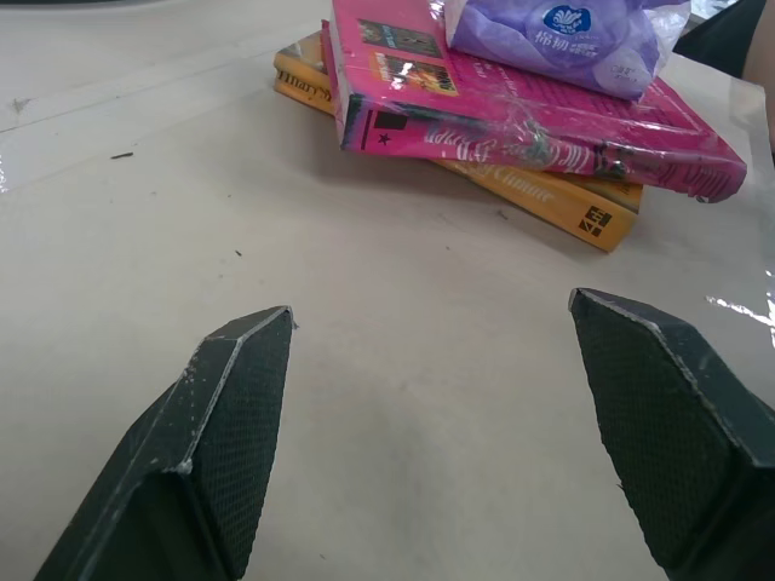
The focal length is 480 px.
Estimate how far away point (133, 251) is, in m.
0.17
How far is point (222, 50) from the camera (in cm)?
31.5
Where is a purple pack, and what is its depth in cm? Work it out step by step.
Location: (609, 47)
Opposite edges: (459, 50), (671, 50)
Size in the image = 671 - 459 = 212 px
Actual size ~ 12.1 cm
Distance = focal length * actual size / size in the image = 480 * 12.1 / 212 = 27.4 cm
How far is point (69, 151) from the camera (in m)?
0.21
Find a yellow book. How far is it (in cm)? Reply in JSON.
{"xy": [593, 208], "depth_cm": 25.4}
